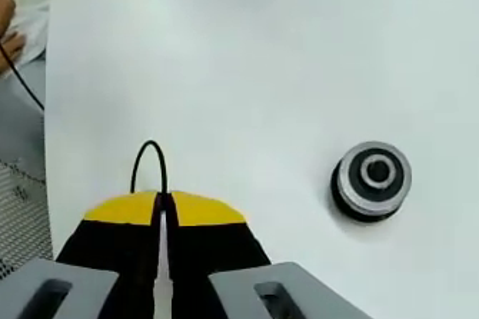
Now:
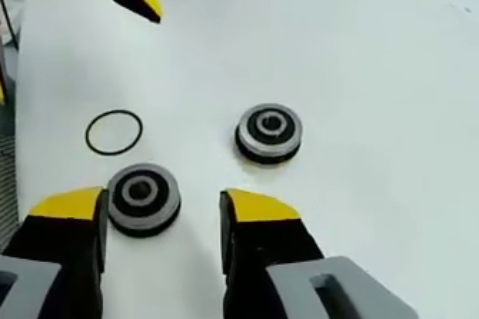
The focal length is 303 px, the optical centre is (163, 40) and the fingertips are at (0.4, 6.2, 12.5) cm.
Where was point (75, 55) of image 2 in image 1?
[103, 64]
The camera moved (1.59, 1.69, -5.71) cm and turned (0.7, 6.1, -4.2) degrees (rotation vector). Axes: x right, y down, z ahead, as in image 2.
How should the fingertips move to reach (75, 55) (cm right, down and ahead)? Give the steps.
Match in image 1: (103, 64)
Lens distortion: small
Corrected for the turn = (103, 64) rotated by (-0.7, -6.1, 4.2) degrees = (67, 63)
Parallax in x = 67 - 75 = -8 px, too small to triangulate
Estimated depth ~ 31.2 cm
Right of the camera ~ -9.4 cm
Down from the camera ~ 1.6 cm
From the fingertips = (right, down, depth) - fingertips = (-9.4, 1.6, 31.2) - (0.4, 6.2, 12.5) = (-9.8, -4.6, 18.7) cm
Would closing now pinch that exact spot? no
